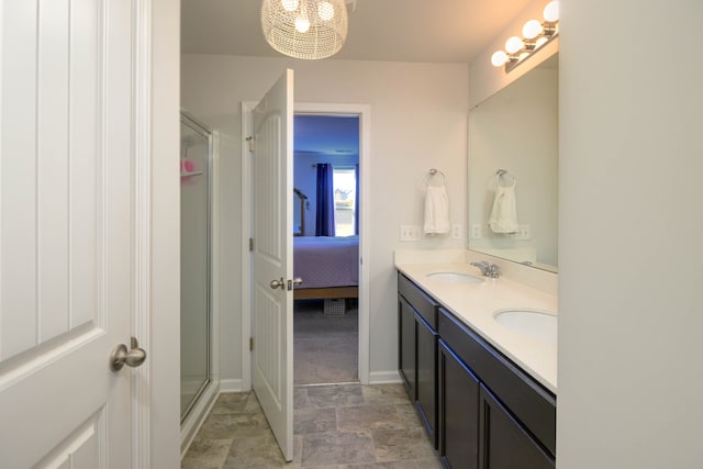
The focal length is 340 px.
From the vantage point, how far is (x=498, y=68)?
2.08m

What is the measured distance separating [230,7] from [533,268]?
210cm

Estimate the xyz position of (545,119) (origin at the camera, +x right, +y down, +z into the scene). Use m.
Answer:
(0.94, -0.56, 1.64)

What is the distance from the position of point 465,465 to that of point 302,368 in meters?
1.66

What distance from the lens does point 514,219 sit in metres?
1.94

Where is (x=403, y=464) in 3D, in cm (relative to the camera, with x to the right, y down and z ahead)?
(26, 112, 165)

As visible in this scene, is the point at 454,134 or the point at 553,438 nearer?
the point at 553,438

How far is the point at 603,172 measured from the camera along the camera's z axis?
47 centimetres

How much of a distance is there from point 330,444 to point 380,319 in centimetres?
91

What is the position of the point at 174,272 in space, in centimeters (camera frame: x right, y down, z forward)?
(-59, 13, 112)

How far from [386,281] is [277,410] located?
111cm

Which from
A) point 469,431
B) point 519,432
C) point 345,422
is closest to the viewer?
point 519,432

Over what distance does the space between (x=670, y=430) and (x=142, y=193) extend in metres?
1.14

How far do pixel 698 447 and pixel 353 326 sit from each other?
3.47m

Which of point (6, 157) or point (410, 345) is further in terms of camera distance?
point (410, 345)

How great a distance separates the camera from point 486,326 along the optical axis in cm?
112

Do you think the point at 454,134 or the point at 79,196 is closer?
the point at 79,196

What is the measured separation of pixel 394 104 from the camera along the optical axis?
2.44 m

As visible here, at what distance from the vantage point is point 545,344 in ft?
3.20

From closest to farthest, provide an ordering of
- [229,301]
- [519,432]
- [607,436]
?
[607,436]
[519,432]
[229,301]

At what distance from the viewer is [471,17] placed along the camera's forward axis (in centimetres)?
189

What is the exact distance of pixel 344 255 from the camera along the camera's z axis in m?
4.03

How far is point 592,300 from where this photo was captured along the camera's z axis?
491 millimetres
